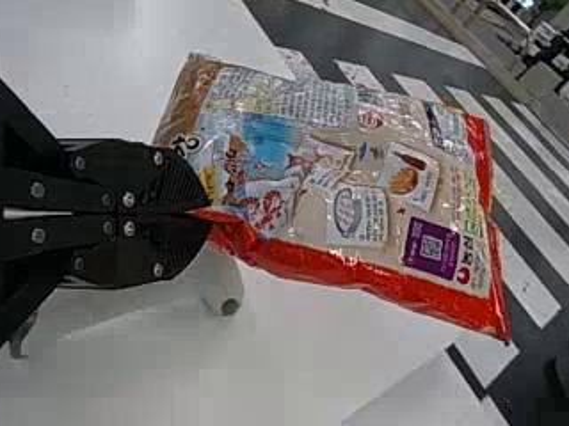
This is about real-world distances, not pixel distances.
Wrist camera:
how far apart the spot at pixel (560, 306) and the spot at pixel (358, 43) That's roughly 263.9cm.
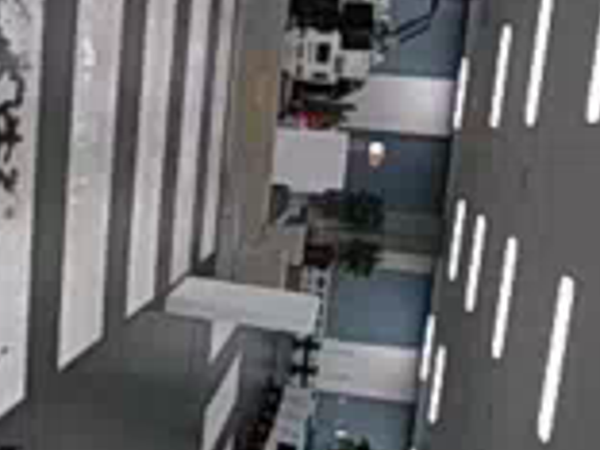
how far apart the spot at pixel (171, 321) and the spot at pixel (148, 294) That's roughly 73.4cm.
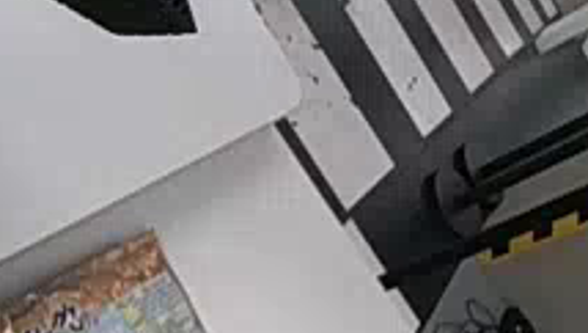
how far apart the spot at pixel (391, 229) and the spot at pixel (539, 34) That's roughly 334.5cm.
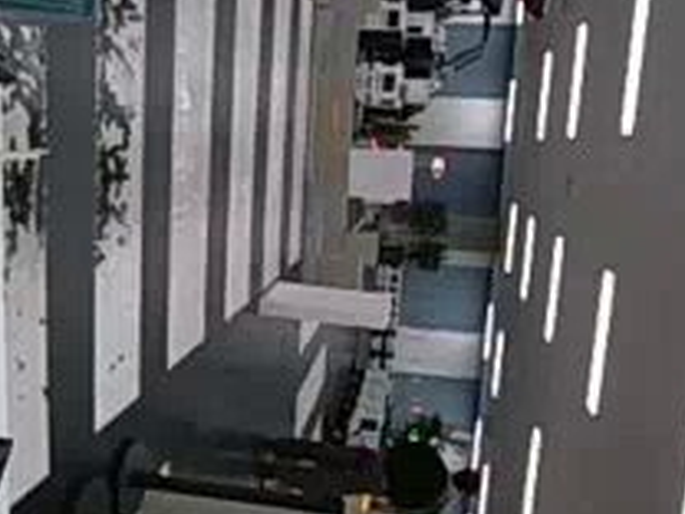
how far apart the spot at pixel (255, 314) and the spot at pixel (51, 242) That's roughly 285.7cm.
